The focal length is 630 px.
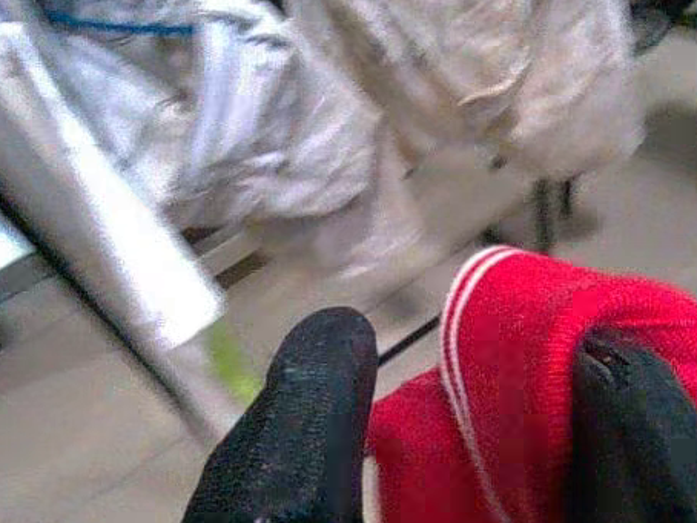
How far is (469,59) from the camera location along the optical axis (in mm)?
770

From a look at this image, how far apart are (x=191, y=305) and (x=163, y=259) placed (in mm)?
46

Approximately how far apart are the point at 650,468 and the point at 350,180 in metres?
0.607

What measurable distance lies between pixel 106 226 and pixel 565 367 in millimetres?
484

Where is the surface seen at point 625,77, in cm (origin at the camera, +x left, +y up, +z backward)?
(-34.2, 22.9, -75.7)

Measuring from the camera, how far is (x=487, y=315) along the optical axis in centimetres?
10.0

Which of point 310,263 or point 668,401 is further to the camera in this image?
point 310,263

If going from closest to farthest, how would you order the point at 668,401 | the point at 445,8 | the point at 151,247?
1. the point at 668,401
2. the point at 151,247
3. the point at 445,8

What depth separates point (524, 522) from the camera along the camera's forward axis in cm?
8.1

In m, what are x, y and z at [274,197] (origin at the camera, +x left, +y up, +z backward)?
(0.073, 0.063, -0.627)

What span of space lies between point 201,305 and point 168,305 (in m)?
0.030

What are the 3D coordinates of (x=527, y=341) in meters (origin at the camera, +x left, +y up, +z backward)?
(-0.024, -0.011, -0.083)

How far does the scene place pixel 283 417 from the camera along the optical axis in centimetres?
6.8

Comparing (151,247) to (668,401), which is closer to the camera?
(668,401)

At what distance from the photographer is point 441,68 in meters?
0.775

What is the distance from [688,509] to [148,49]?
0.655m

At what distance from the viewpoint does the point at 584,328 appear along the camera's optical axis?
8.0 centimetres

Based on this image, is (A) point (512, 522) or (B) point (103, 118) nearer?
(A) point (512, 522)

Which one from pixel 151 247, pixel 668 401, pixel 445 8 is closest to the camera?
pixel 668 401

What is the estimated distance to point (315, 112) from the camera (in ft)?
1.968

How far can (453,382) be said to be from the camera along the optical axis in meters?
0.106

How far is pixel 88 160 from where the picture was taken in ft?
1.621

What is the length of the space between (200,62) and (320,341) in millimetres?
481
